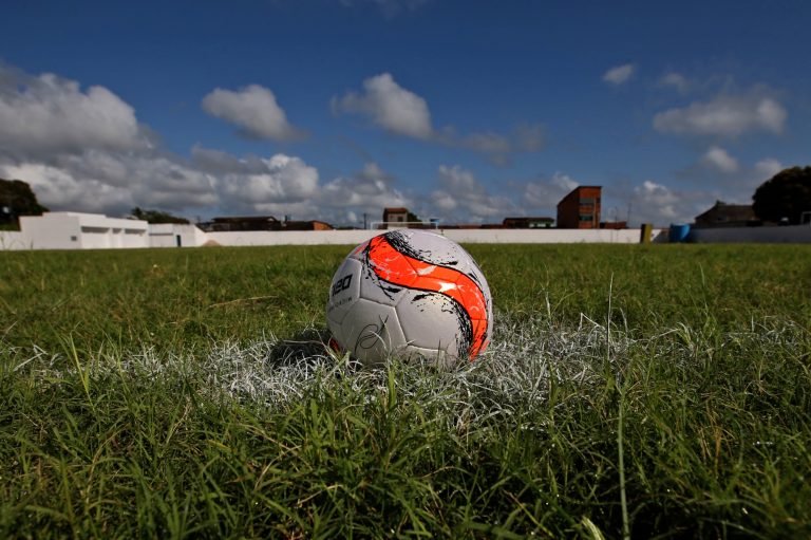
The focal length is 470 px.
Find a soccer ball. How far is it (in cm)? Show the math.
Location: (411, 299)
Edges: (331, 293), (491, 305)
Size in pixels = sqrt((491 - 331)^2 + (305 - 293)^2) = 160 px
True size: about 21.8 cm
Distance from the camera = focal length * true size / size in pixels = 470 * 21.8 / 160 = 64.0 cm
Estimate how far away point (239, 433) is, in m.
0.565
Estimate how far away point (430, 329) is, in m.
0.623
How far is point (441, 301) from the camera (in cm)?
62.6
